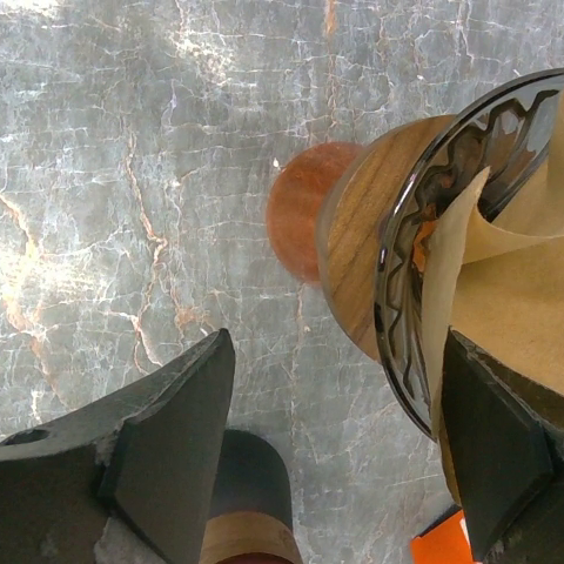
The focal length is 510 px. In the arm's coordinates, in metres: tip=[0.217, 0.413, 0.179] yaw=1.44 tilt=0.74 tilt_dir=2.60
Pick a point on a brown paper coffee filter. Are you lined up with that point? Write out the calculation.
Brown paper coffee filter: at (541, 282)
Where the gripper would land, going straight down: (240, 252)
Offset right in the image ~ 0.063 m
Offset up in the image ~ 0.015 m, after correcting for the viewing angle (in raw pixels, the point is below the landing spot)
Image right, in the arm's axes = (cos(yaw), sin(yaw)) = (cos(1.44), sin(1.44)) = (0.130, 0.991)
Image up, in the arm's axes = (-sin(yaw), cos(yaw)) = (-0.991, 0.130)
Move = offset right * image right + offset up * image up = 0.063 * (0.130, 0.991) + 0.015 * (-0.991, 0.130) = (-0.007, 0.064) m
New position = tip + move = (0.217, 0.413) + (-0.007, 0.064) = (0.210, 0.477) m
Distance to move = sqrt((-0.007)**2 + 0.064**2) = 0.064 m
Lined up (within 0.02 m)? 0.064 >= 0.02, so no
